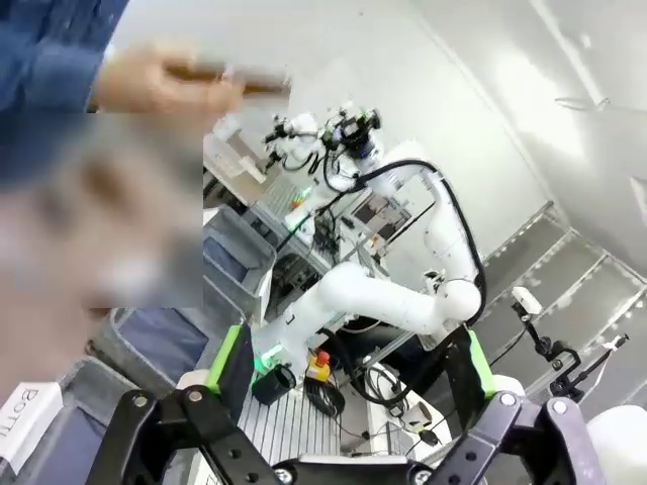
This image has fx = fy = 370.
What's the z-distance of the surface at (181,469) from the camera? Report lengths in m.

0.45

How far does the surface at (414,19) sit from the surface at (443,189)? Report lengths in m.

2.29

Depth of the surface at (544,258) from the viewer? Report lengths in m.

2.91

